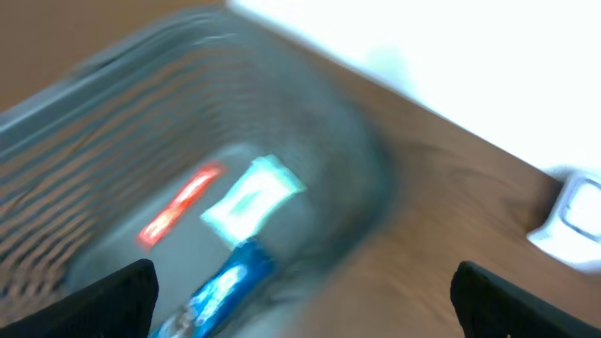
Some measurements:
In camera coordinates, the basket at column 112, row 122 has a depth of 336 mm.
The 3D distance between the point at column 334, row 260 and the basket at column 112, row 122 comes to 283 mm.
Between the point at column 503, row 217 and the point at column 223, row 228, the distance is 488 mm.
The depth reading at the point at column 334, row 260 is 251 mm.
